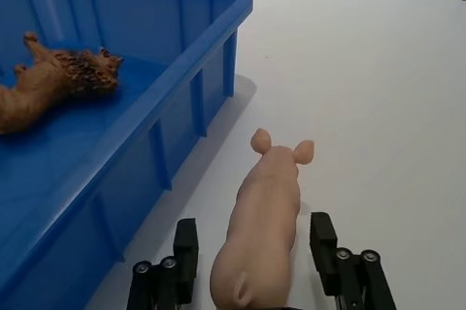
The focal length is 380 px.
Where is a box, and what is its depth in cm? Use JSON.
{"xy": [225, 1], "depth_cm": 25.0}
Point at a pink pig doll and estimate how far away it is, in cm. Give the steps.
Location: (269, 180)
Endpoints: (230, 218), (296, 229)
Apparent size = √((296 - 230)² + (229 - 218)²) = 67 px
Physical size ≈ 2.8 cm
Depth = focal length · physical size / apparent size = 380 · 2.8 / 67 = 15.9 cm
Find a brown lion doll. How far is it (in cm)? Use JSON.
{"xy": [36, 84], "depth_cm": 23.7}
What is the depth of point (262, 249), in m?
0.141
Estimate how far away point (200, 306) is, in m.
0.172
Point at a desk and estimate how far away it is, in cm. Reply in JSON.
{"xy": [400, 111], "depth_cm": 28.4}
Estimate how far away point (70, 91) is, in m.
0.249
